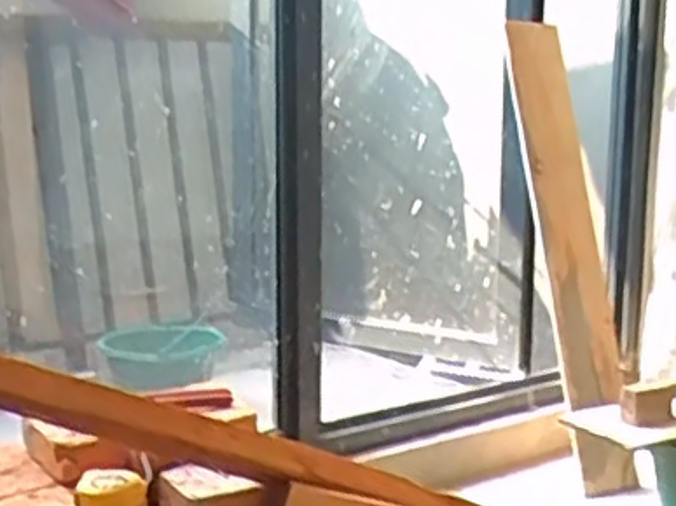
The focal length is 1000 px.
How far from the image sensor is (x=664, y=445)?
1.34m

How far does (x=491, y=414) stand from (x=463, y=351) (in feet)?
0.68

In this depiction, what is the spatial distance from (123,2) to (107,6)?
0.03m

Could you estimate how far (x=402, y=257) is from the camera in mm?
1870

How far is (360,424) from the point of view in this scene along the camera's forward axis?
5.074 feet

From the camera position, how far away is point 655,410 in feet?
4.53

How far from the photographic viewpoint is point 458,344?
182.5cm

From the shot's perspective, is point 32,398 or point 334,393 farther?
point 334,393

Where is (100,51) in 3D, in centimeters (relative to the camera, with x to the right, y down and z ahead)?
(-48.4, -41.2, 208.2)

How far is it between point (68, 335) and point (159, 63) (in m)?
0.60

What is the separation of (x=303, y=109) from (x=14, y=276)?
1001 mm

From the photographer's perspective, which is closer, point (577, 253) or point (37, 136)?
point (577, 253)

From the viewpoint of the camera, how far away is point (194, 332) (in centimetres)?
211.6

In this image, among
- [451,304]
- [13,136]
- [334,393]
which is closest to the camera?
[451,304]

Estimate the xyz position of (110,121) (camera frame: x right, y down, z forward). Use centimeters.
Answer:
(-47.8, -27.8, 215.2)

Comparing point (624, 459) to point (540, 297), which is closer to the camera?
point (624, 459)

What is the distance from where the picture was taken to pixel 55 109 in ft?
6.93

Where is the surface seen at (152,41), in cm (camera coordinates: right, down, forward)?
(-38.0, -43.6, 209.0)

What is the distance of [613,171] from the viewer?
5.206 ft

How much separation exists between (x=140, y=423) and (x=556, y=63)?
92.0 cm

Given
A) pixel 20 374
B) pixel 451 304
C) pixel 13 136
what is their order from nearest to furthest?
1. pixel 20 374
2. pixel 451 304
3. pixel 13 136

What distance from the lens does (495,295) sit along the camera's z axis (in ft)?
5.92

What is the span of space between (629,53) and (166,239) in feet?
3.72
